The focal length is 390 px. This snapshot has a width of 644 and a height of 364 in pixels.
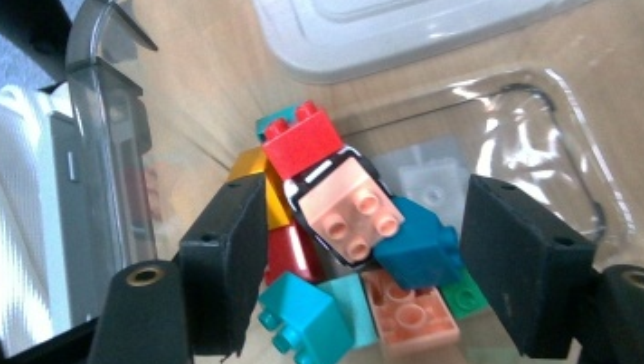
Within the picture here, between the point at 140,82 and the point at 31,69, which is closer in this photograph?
the point at 140,82

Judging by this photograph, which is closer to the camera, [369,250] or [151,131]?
[151,131]

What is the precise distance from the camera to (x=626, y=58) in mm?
235

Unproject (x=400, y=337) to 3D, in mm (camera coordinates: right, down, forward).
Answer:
(32, 64, 161)

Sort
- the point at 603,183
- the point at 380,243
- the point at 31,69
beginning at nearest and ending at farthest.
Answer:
the point at 380,243 < the point at 603,183 < the point at 31,69

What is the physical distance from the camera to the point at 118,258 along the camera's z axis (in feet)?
0.372

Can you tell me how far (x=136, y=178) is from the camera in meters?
0.124

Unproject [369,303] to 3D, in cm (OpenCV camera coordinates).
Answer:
(2.2, 5.7, 18.2)

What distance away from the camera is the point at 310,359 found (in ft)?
0.513

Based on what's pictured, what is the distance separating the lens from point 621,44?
0.780 ft

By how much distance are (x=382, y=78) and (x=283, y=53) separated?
65mm

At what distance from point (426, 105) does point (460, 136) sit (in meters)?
0.028

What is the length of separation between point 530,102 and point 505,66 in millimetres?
27

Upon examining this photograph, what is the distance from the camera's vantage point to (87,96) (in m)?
0.117

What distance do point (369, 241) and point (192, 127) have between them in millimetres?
91

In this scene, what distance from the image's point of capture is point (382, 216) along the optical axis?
164 millimetres

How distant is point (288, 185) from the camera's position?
181mm
